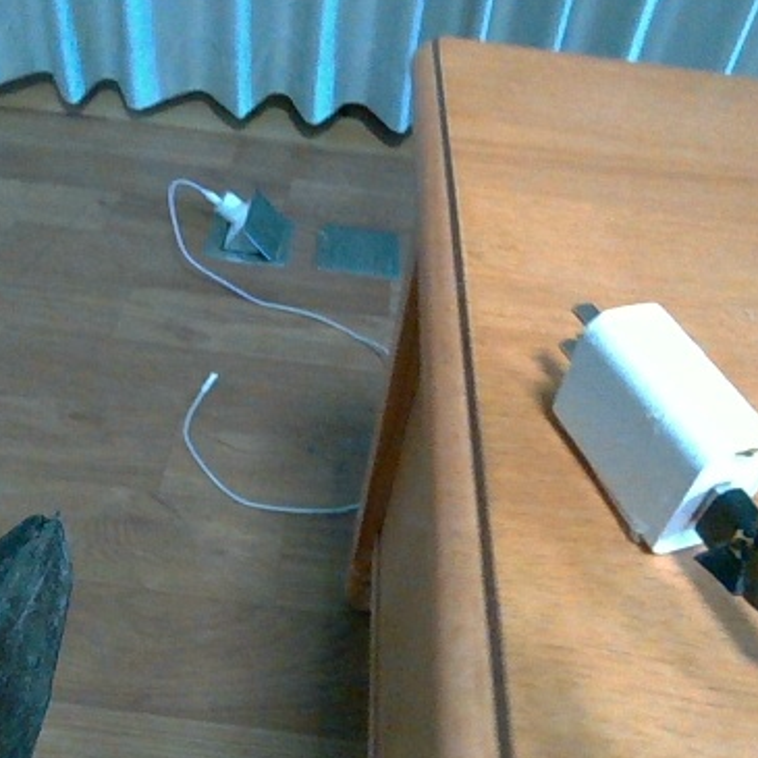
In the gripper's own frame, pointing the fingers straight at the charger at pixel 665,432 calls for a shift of 6.6 cm right and 2.9 cm down.
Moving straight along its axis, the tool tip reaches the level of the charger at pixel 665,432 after 7.2 cm.
